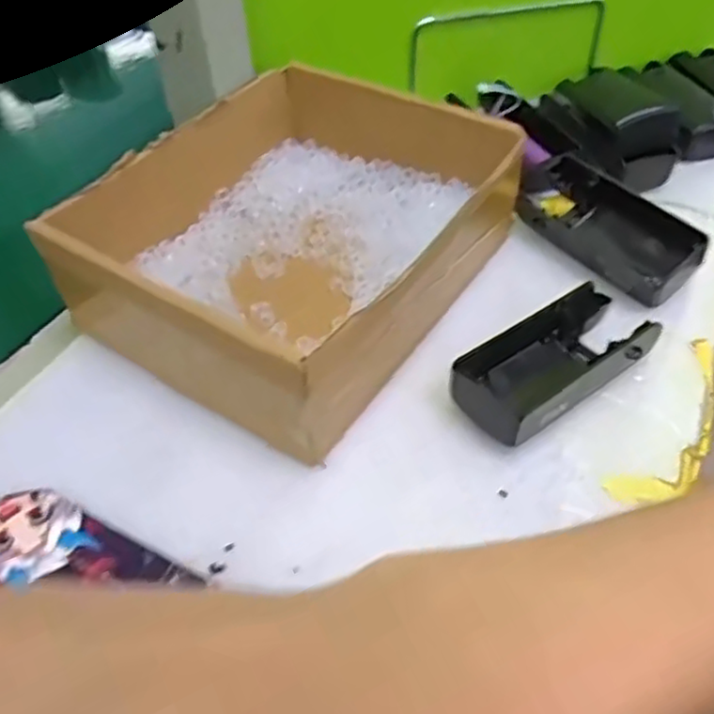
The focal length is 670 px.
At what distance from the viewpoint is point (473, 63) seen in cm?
47.6

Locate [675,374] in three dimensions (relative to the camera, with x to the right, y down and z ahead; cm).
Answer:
(16.2, 0.9, 33.9)

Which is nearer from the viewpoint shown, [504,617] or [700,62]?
[504,617]

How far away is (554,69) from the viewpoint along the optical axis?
498 mm

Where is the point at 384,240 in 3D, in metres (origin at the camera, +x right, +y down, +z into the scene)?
(0.016, -0.069, 0.395)

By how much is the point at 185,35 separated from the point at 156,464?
0.238m

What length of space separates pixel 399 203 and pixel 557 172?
0.333 feet

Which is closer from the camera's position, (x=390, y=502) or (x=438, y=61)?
(x=390, y=502)

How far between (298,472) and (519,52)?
357mm

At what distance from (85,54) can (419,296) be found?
584 mm

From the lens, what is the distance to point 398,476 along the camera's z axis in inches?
11.88

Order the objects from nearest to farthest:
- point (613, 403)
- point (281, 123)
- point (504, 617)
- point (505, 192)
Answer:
point (504, 617) → point (613, 403) → point (505, 192) → point (281, 123)

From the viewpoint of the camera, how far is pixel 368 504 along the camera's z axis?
29.4 cm

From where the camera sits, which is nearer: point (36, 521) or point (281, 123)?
point (36, 521)

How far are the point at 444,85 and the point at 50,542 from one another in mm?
388

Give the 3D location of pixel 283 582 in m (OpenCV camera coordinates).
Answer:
(-0.030, 0.091, 0.268)

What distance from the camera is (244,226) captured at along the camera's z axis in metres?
0.413

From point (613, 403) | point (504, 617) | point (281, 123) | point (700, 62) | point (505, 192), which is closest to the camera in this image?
point (504, 617)

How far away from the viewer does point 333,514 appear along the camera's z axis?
0.292 meters

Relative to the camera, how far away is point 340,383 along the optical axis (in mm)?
287

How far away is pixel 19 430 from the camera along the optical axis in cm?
32.0

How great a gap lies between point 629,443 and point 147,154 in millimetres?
290

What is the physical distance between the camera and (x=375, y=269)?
0.383 meters
